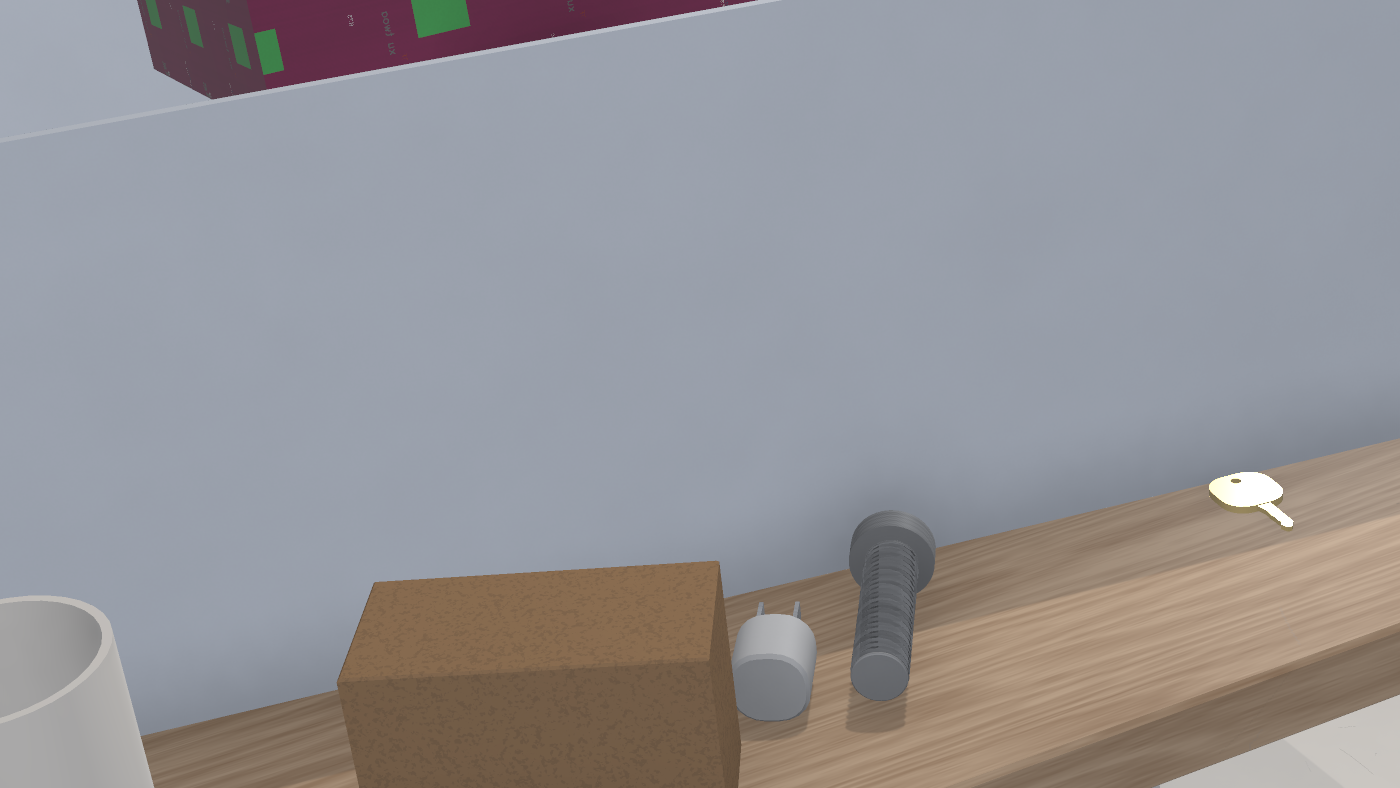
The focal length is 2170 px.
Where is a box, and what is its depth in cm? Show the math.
Pixel: (545, 681)
Opposite edges: (340, 698), (732, 673)
Span in pixels = sqrt((732 - 340)^2 + (698 - 673)^2) = 393 px
True span ≈ 12.1 cm
Distance from the camera = focal length * true span / span in pixels = 2170 * 12.1 / 393 = 66.8 cm
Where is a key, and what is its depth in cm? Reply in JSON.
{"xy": [1250, 496], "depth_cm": 82.5}
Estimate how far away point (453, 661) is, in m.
0.65
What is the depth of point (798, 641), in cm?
72.9
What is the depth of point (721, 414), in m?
0.78
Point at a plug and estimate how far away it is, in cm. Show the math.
Pixel: (774, 666)
Opposite edges: (772, 614), (775, 720)
Span in pixels = sqrt((775 - 772)^2 + (720 - 614)^2) = 106 px
True span ≈ 3.6 cm
Distance from the camera = focal length * true span / span in pixels = 2170 * 3.6 / 106 = 73.7 cm
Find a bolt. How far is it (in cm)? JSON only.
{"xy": [887, 598], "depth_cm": 74.7}
